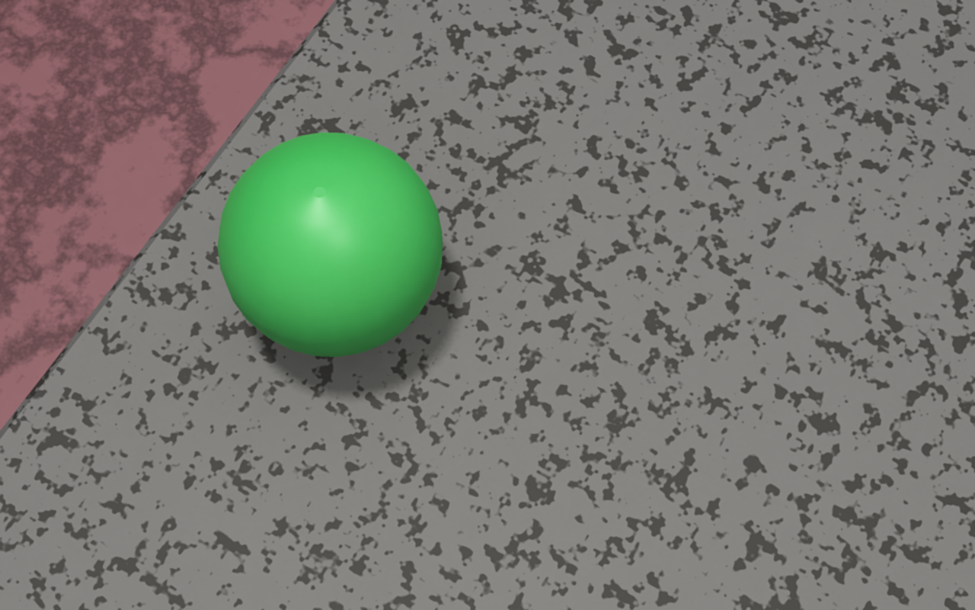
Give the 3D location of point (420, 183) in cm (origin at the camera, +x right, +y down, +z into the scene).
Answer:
(-1.2, -2.1, 26.5)

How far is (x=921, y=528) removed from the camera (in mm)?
269

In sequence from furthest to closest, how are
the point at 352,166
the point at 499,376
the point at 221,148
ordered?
the point at 221,148 > the point at 499,376 > the point at 352,166

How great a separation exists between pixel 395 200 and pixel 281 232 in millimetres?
20

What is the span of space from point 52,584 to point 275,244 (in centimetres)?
7.3

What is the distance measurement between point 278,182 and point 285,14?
3.986 feet

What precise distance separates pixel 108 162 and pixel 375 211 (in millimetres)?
1167

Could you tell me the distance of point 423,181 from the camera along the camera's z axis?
0.30 metres

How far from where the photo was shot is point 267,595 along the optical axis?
0.867 ft

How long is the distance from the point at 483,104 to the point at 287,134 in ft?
0.13

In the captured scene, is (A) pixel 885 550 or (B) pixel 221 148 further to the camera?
(B) pixel 221 148

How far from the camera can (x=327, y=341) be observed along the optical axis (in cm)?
25.9

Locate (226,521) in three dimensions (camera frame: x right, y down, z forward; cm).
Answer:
(-4.7, 3.9, 27.0)

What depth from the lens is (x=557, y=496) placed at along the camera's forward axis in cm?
27.1

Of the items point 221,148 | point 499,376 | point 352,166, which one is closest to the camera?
point 352,166

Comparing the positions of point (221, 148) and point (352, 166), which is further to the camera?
point (221, 148)

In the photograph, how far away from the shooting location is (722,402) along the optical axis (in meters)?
0.28

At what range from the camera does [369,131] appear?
30.2cm

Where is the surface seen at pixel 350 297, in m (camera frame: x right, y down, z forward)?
(-0.023, -0.001, 0.253)

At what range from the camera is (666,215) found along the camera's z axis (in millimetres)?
294

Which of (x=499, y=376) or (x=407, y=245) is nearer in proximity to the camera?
(x=407, y=245)

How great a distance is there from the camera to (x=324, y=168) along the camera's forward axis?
9.98 inches
